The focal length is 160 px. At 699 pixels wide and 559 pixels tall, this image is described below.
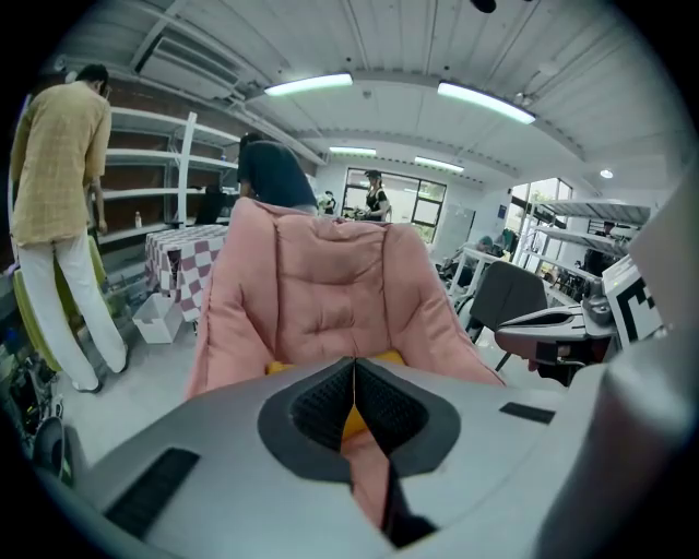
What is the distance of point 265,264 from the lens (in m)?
0.388

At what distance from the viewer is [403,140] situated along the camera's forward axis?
118.76 inches

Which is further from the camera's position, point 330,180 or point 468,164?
point 330,180

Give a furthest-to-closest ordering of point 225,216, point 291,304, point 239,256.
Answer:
point 225,216 → point 291,304 → point 239,256

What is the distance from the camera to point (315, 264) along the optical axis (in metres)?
0.474

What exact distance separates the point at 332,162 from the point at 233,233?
5613mm

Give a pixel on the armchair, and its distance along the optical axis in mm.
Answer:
(318,294), 488 mm

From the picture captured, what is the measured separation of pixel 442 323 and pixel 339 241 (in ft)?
1.269

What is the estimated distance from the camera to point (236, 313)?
288 millimetres

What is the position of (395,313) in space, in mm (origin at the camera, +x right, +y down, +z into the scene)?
(136, 119, 517)

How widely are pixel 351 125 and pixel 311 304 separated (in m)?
4.189

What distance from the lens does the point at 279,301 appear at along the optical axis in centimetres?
43.3

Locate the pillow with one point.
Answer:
(351, 420)

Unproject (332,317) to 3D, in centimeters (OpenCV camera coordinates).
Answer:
(-6.4, 12.1, 48.9)

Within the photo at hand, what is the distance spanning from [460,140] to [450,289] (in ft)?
10.171

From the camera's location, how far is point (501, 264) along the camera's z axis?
72.5 cm

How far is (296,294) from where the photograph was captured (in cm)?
45.1

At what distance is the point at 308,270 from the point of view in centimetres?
46.9

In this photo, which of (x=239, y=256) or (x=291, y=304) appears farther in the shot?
(x=291, y=304)
